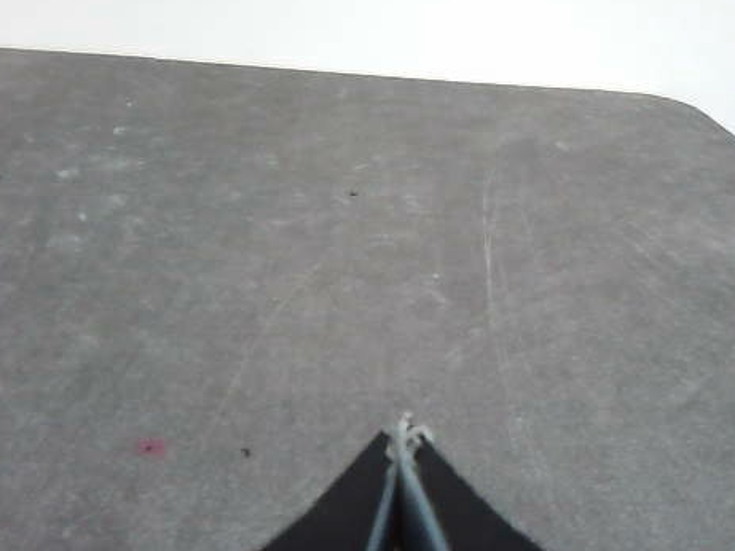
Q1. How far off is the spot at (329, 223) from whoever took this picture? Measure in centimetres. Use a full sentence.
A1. From the lens, the spot at (329, 223) is about 46.8 centimetres away.

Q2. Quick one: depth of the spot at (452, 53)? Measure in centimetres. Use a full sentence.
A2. The range from the camera to the spot at (452, 53) is 73.6 centimetres.

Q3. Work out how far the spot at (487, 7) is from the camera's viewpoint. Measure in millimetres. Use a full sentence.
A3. The range from the camera to the spot at (487, 7) is 713 millimetres.

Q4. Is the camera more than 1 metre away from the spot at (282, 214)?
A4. no

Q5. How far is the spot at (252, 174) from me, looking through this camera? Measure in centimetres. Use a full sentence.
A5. The camera is separated from the spot at (252, 174) by 52.4 centimetres.

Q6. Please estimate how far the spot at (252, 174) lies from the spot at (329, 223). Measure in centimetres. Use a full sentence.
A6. The distance of the spot at (252, 174) from the spot at (329, 223) is about 8.9 centimetres.

